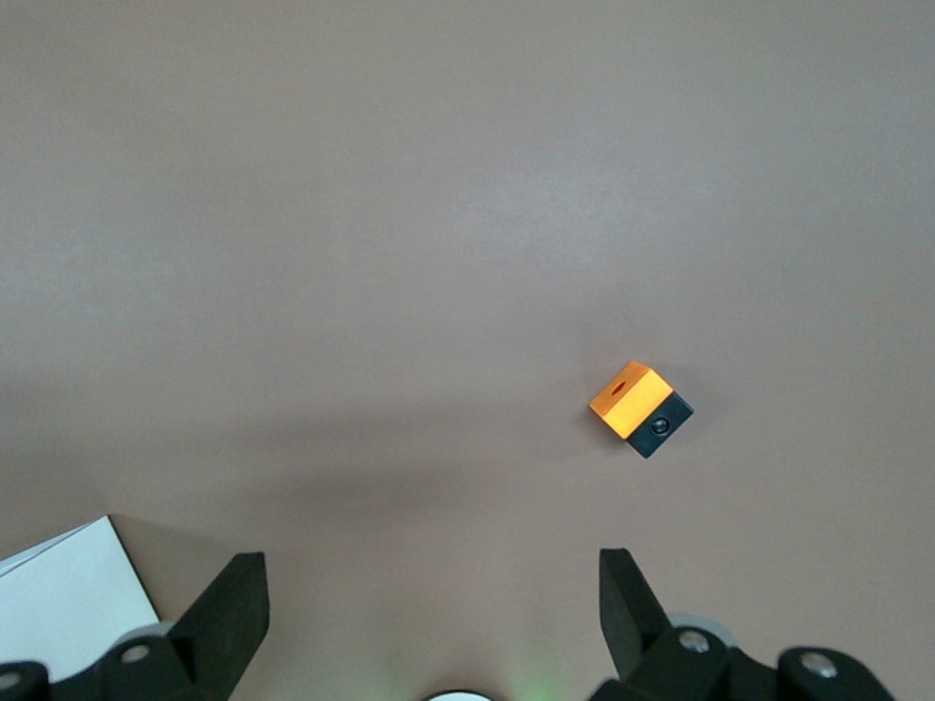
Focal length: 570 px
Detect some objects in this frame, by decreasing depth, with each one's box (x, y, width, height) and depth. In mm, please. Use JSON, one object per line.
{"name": "orange and black block", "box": [590, 362, 104, 95], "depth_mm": 570}
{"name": "white box", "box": [0, 517, 158, 165], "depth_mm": 569}

